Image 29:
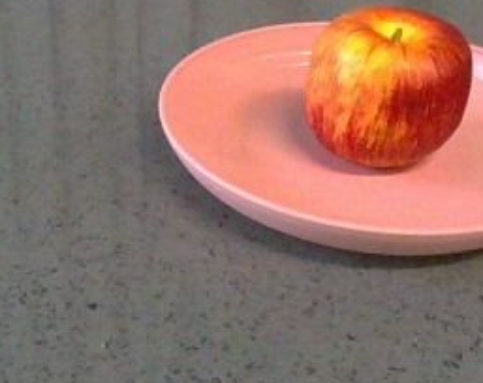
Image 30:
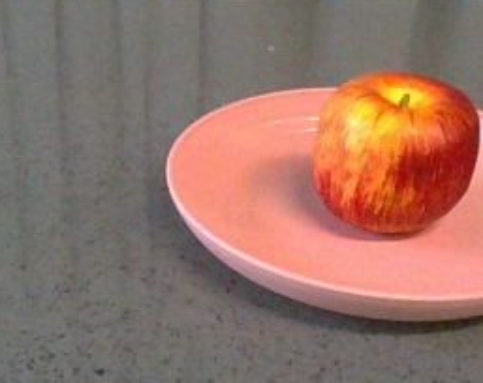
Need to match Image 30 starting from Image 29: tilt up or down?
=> Up
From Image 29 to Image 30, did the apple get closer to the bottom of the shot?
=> Yes
